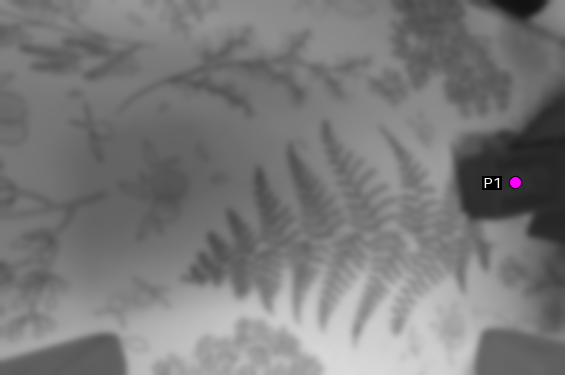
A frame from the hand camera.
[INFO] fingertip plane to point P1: 0.101 m
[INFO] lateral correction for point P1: right
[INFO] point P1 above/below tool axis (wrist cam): up by 0.004 m
